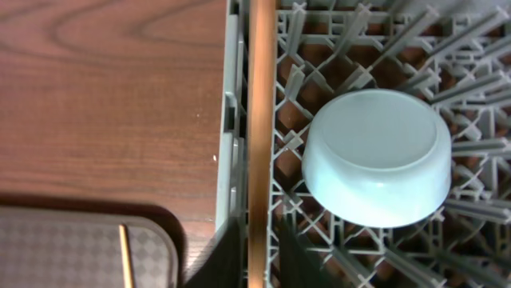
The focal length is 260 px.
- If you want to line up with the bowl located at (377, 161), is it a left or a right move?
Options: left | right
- right
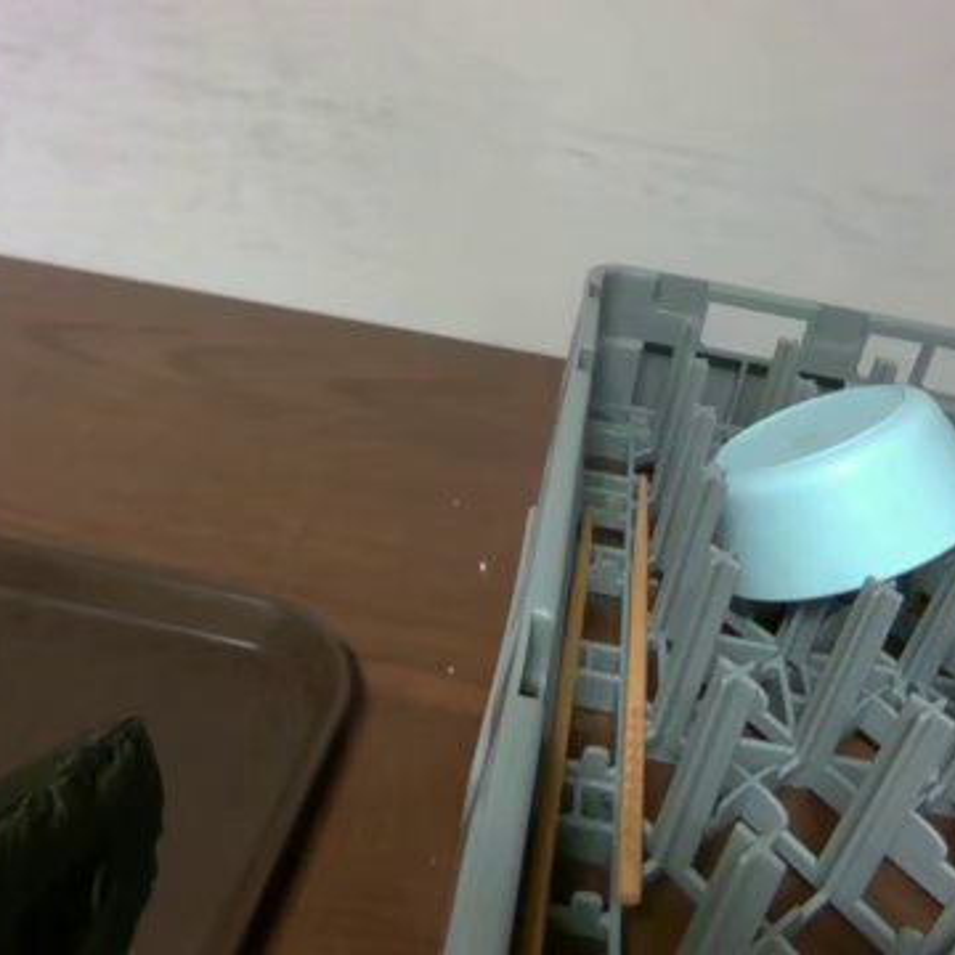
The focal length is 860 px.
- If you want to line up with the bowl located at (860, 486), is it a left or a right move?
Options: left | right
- right
